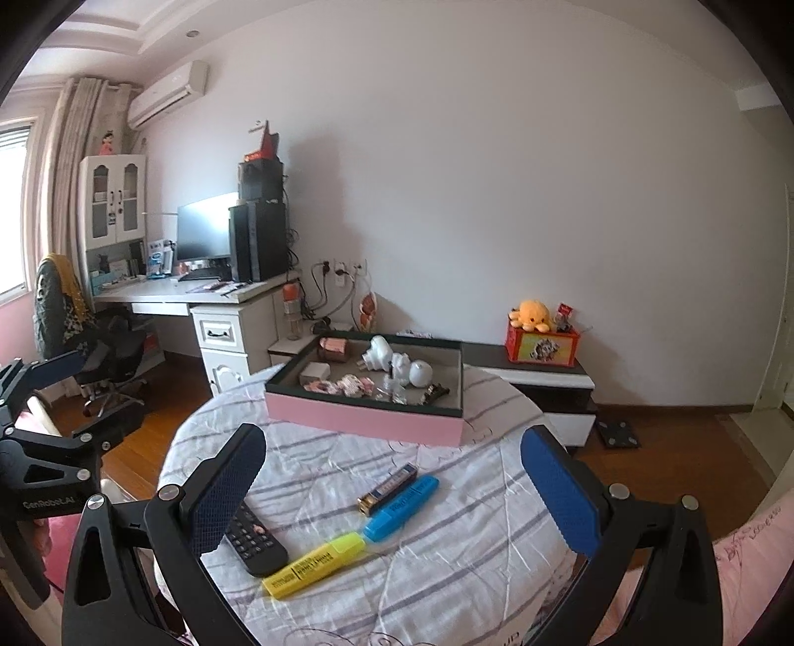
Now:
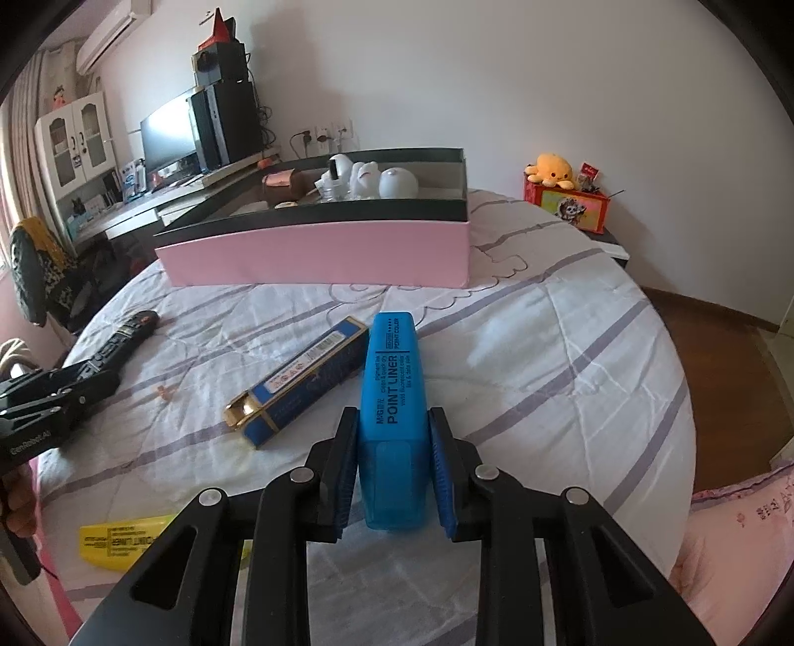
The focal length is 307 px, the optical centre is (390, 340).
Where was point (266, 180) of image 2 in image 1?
[324, 344]
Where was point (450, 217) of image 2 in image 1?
[454, 415]
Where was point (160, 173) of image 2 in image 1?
[187, 263]
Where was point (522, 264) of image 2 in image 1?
[489, 431]
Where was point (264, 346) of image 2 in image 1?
[360, 471]
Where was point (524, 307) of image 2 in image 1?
[486, 457]
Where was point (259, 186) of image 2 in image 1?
[318, 348]
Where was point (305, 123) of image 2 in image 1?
[326, 254]
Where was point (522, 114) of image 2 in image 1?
[510, 262]
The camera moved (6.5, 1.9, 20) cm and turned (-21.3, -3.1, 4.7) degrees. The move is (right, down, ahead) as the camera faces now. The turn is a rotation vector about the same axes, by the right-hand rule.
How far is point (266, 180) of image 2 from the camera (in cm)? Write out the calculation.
Match in image 1: (324, 344)
Lens distortion: too large to triangulate
Depth by eye ≈ 35.0 cm
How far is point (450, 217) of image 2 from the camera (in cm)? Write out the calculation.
Match in image 1: (454, 415)
Lens distortion: too large to triangulate
Depth by eye ≈ 16.3 cm
